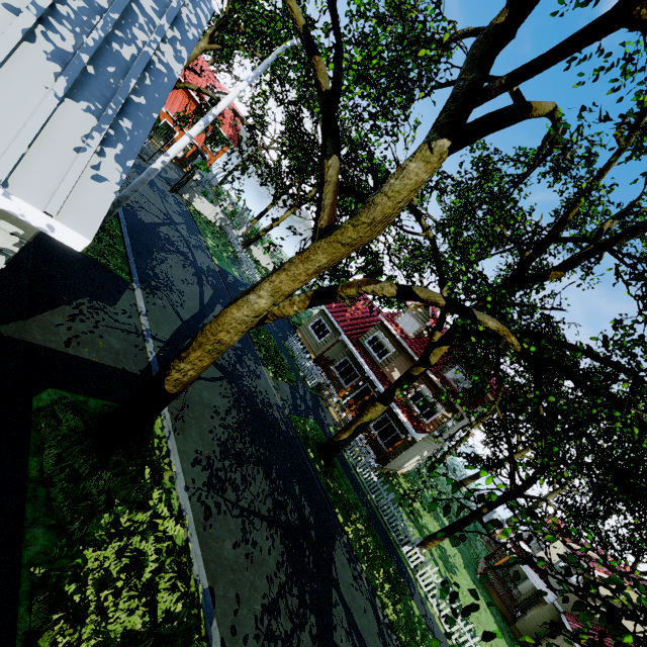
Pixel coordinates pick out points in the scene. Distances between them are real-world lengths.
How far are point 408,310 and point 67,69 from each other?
2138 centimetres

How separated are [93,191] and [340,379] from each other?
2042 centimetres

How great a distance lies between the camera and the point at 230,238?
97.3ft

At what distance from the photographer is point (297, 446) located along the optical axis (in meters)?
13.3

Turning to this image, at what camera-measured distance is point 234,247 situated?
30047 mm

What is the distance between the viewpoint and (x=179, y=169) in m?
35.4

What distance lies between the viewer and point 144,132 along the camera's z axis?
14.6 feet

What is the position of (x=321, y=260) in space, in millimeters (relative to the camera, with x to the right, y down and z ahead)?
(-23, -960, 4914)

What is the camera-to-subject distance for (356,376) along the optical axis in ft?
74.6

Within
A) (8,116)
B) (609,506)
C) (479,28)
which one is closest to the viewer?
(8,116)

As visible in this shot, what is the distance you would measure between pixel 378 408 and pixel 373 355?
8.68 metres

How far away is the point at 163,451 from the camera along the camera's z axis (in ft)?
24.0

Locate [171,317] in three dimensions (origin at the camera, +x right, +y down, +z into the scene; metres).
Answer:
(-5.50, -0.20, 11.70)

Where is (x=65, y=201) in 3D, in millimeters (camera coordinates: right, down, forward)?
(-2901, -1368, 3633)

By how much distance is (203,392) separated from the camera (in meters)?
10.2

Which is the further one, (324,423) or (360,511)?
(324,423)

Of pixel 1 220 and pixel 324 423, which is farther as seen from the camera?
pixel 324 423

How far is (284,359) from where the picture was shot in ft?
61.9

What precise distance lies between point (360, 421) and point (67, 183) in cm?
1300

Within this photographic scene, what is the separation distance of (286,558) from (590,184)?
15.0 m

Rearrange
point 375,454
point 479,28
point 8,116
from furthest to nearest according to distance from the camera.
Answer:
point 375,454 > point 479,28 > point 8,116

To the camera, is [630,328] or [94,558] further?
[630,328]

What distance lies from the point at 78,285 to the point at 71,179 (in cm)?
610
